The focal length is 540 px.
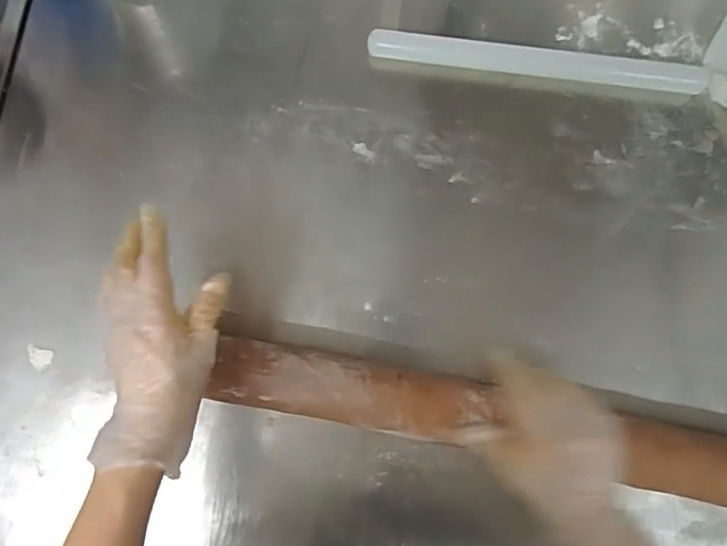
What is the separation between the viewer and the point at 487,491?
0.493 meters

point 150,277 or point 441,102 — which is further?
point 441,102

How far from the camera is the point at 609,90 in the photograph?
53.1cm

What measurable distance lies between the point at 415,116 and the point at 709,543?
47.9 centimetres

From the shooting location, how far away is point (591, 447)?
0.450 metres

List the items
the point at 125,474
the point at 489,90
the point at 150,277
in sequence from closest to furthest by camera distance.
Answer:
the point at 125,474 → the point at 150,277 → the point at 489,90

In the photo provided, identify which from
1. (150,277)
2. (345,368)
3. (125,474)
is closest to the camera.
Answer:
(125,474)

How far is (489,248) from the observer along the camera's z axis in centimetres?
52.6

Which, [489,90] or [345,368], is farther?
[489,90]

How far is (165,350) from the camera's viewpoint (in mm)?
373

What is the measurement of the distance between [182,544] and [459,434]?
284 millimetres

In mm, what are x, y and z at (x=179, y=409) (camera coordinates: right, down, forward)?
(-129, 95, 376)

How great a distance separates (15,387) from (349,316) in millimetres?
335

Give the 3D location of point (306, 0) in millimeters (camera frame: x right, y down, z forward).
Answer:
(-59, -279, 545)

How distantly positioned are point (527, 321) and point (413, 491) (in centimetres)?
19.1

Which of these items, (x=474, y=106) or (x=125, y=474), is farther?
(x=474, y=106)

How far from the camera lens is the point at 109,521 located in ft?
1.117

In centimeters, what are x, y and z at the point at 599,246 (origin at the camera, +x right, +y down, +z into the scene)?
(22.5, -2.6, 51.9)

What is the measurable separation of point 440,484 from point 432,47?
41.5 centimetres

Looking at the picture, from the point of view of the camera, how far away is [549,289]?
51.4cm

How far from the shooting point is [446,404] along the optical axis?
46.3cm

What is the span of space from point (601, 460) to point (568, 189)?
0.248 m

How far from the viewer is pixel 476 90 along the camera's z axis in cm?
52.9
